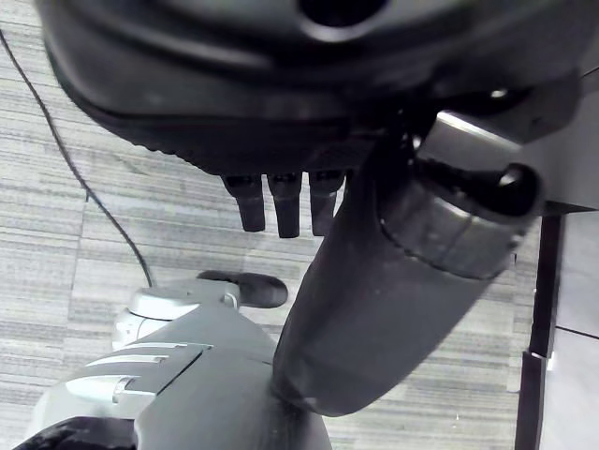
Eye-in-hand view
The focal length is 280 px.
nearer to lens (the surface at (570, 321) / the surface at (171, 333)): the surface at (171, 333)
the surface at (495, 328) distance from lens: 670mm
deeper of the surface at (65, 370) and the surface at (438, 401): the surface at (438, 401)
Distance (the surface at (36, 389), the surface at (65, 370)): 64mm
